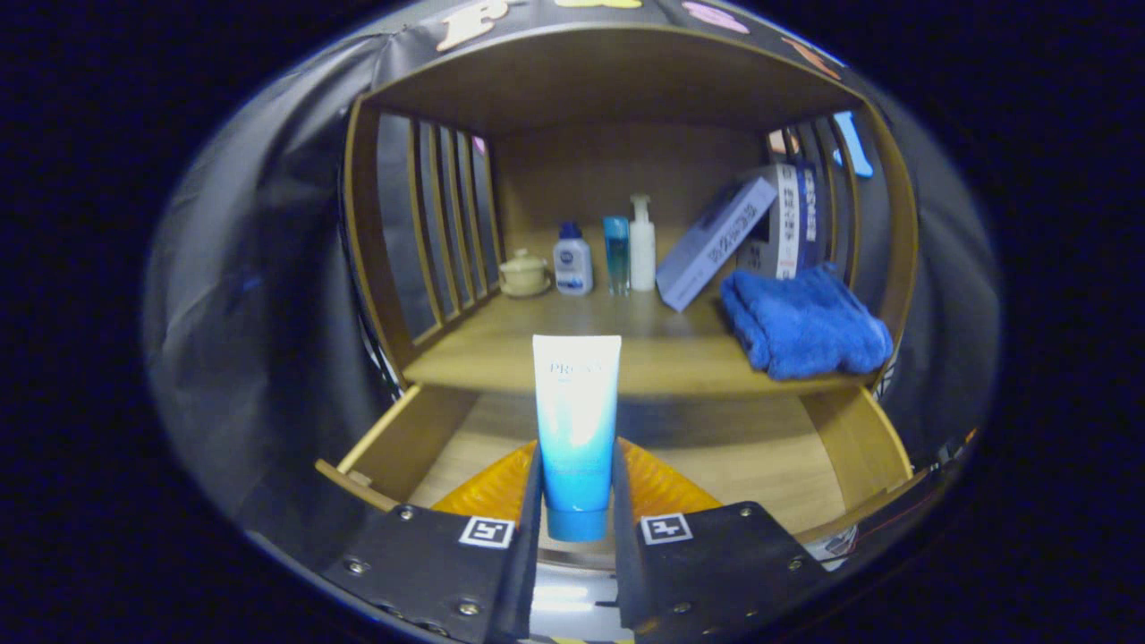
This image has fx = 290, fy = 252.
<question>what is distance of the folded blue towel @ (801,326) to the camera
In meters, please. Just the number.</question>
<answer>0.206</answer>
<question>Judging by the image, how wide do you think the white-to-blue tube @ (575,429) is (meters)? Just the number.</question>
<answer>0.033</answer>
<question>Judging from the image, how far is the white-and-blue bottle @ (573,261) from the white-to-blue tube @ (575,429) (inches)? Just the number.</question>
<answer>14.6</answer>
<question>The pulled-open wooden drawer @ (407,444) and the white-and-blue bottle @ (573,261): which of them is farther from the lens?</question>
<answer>white-and-blue bottle</answer>
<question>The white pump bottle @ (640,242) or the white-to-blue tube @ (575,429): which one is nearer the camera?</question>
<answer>white-to-blue tube</answer>
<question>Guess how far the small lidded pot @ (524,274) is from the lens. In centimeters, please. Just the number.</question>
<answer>46.7</answer>
